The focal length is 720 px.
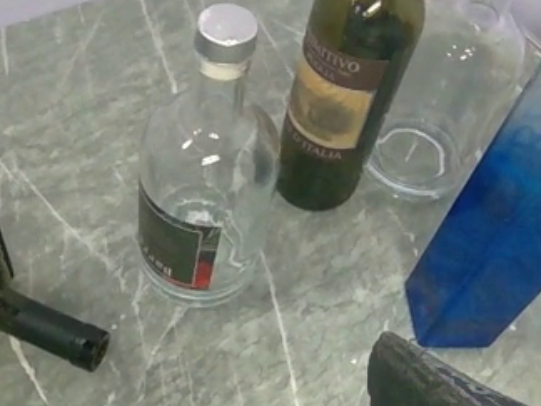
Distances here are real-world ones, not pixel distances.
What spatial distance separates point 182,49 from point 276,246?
241mm

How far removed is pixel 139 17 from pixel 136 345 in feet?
1.191

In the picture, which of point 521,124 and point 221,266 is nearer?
point 521,124

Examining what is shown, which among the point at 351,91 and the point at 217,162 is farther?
the point at 351,91

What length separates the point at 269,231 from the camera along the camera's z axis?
23.58 inches

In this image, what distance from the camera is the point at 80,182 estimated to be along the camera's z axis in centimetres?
59.7

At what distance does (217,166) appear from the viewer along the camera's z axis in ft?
1.469

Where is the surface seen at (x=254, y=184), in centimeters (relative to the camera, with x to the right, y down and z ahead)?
(-1.1, -1.1, 46.5)

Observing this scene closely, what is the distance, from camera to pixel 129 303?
53.8 cm

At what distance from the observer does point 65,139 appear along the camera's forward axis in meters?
0.623

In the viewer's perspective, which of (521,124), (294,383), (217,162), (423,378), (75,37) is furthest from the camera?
(75,37)

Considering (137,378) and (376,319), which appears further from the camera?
(376,319)

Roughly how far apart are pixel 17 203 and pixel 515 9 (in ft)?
1.971

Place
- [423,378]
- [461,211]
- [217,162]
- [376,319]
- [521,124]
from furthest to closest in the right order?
1. [376,319]
2. [461,211]
3. [217,162]
4. [521,124]
5. [423,378]

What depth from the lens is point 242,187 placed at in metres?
0.461

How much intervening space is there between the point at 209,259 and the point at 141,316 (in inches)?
3.32

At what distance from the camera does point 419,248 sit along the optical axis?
61.4 cm

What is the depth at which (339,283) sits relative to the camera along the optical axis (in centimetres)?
58.0

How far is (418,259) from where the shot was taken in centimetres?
60.6

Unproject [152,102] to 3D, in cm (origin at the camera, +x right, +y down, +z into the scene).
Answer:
(-11.0, -9.2, 66.7)

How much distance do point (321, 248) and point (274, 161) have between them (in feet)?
0.465

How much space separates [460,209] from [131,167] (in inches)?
10.92

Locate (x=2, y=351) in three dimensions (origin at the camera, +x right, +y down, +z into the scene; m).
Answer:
(-0.194, 0.107, 0.497)
